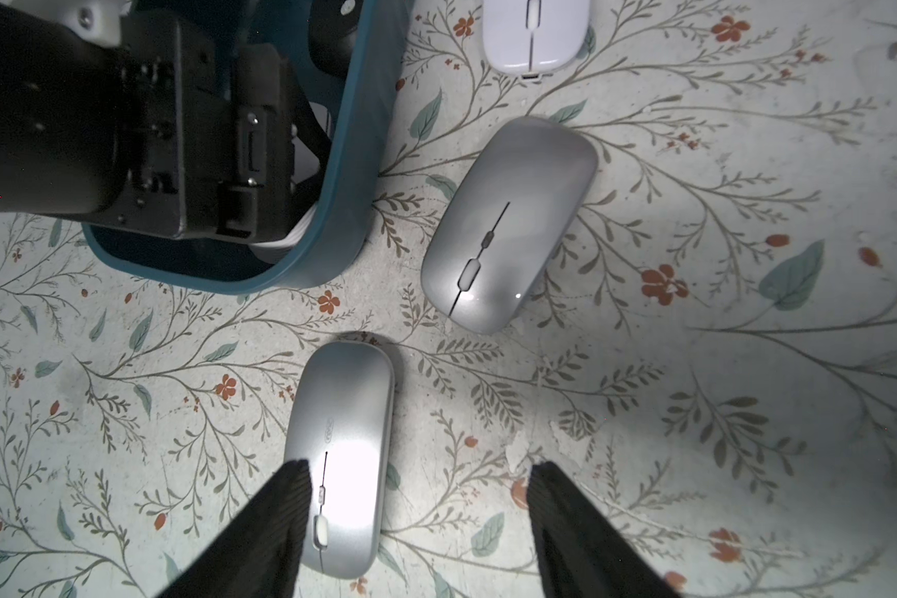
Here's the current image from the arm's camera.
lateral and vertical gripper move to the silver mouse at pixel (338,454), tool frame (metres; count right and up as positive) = (-0.045, -0.064)
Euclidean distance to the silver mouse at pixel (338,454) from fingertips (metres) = 0.098
